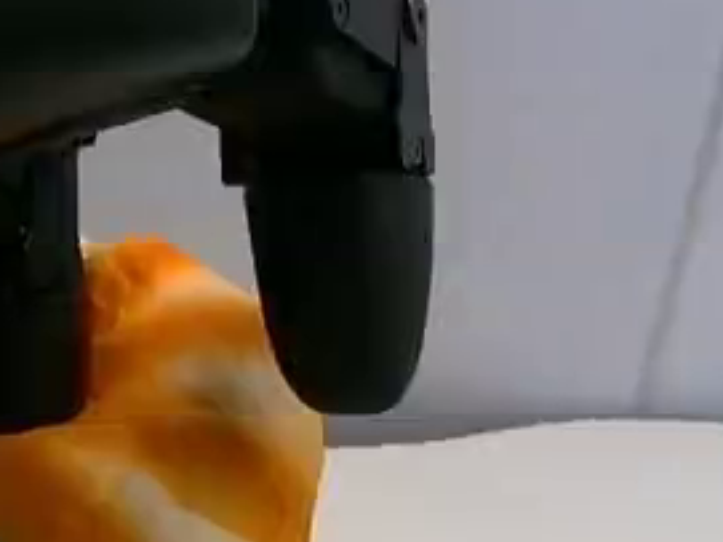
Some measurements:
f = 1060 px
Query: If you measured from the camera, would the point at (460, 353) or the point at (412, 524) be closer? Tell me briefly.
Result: Should be the point at (412, 524).
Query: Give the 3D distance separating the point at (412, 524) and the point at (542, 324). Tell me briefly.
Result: Approximately 13.2 centimeters.
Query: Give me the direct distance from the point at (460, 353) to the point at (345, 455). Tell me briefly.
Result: Best guess: 8.0 centimeters.
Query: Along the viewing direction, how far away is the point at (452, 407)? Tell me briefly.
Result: It's 52.8 centimeters away.
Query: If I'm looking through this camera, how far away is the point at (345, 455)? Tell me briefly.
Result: It's about 47.8 centimeters away.
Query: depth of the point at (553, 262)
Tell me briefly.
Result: Approximately 49.9 centimeters.
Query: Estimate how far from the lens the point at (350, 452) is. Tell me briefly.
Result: It's about 48.1 centimeters away.
